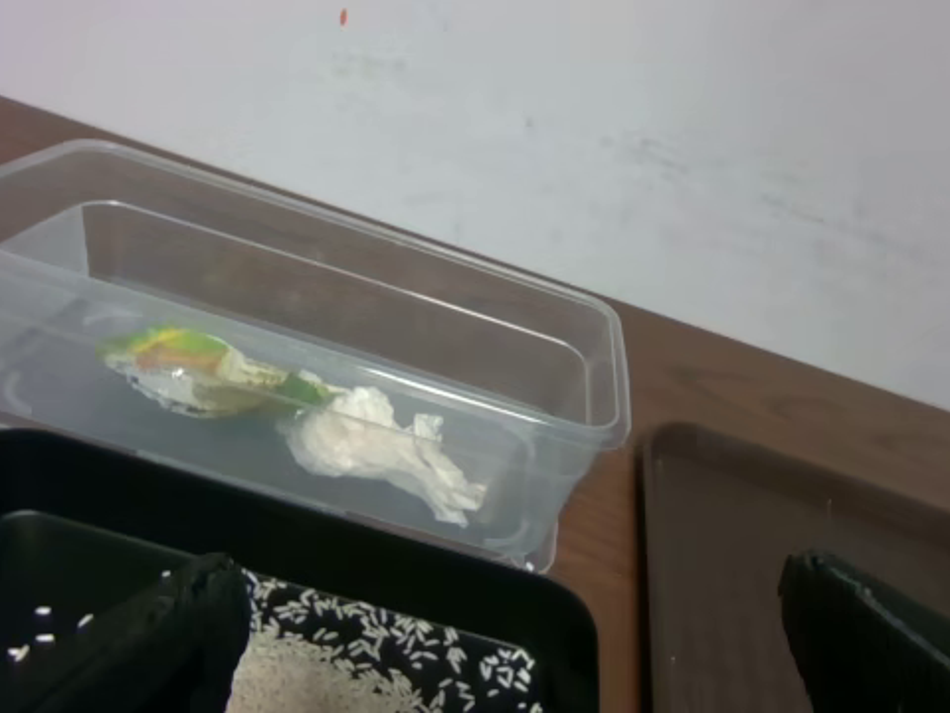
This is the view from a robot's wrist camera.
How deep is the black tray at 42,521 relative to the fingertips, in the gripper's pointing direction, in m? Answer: 0.142 meters
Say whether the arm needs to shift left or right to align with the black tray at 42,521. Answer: Left
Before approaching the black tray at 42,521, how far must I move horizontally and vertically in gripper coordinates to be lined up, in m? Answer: 0.200 meters left and 0.111 meters down
